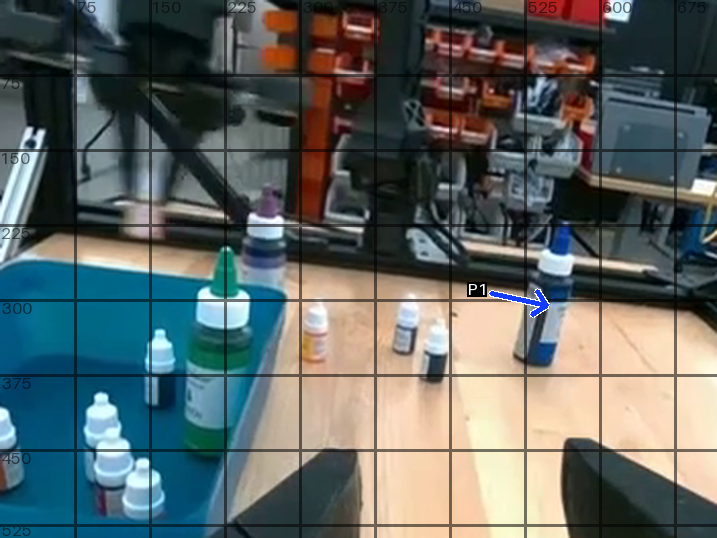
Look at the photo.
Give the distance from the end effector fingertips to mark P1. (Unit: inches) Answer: 17.4 inches
